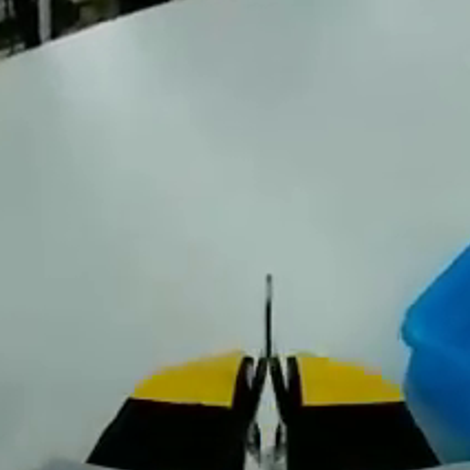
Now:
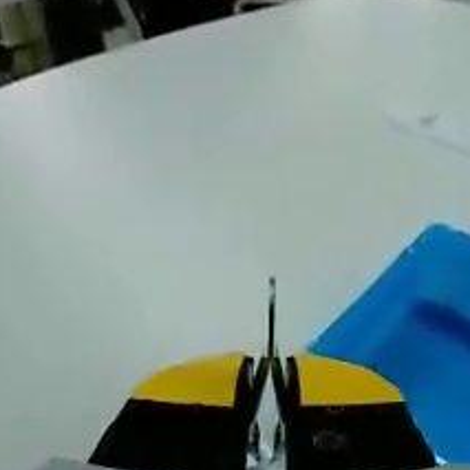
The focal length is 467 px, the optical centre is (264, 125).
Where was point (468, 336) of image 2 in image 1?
out of view
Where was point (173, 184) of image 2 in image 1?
[256, 127]
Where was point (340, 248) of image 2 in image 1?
[435, 197]
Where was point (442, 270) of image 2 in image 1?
out of view
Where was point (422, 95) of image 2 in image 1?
out of view
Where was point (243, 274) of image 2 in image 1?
[334, 221]
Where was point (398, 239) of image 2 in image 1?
out of view
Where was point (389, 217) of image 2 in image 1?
out of view
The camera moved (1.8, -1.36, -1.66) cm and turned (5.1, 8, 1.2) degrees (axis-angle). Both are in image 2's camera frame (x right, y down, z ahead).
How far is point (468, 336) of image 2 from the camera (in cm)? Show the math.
Same point in image 1: out of view, so can't triangulate
Depth ≈ 21.9 cm
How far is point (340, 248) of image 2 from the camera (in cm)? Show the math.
Same point in image 1: (435, 197)
Lens distortion: too large to triangulate
Depth ≈ 29.9 cm
